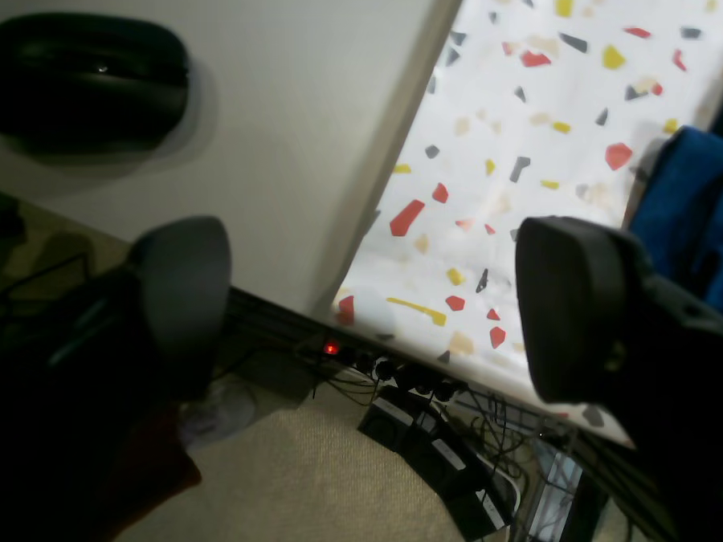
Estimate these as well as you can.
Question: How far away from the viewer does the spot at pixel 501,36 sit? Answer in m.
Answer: 0.216 m.

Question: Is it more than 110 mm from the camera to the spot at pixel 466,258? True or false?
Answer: True.

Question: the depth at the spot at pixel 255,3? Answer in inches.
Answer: 9.3 in.

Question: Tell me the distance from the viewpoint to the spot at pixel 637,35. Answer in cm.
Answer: 21.5 cm.

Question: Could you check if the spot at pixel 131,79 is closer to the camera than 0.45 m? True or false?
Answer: True.

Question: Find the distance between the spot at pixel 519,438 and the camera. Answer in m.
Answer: 0.956 m.

